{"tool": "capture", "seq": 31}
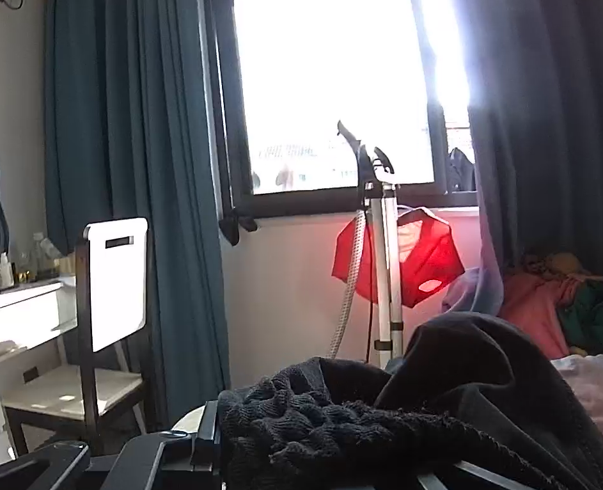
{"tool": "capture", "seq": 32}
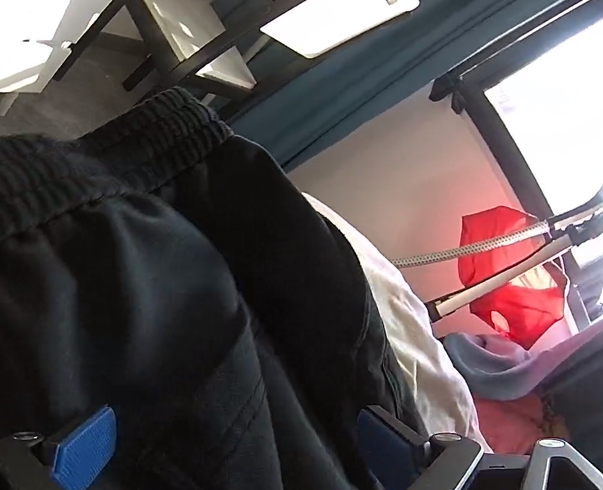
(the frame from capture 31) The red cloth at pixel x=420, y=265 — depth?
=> Approximately 1.50 m
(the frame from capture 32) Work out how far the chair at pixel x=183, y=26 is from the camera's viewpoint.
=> Approximately 1.23 m
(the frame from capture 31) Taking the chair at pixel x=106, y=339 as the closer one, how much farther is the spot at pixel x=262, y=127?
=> Approximately 0.75 m
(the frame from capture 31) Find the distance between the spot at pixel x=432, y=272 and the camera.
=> Approximately 1.49 m
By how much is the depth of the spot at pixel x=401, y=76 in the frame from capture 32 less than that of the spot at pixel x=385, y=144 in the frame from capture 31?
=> 0.36 m
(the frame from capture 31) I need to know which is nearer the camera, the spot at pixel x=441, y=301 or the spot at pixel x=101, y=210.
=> The spot at pixel x=441, y=301
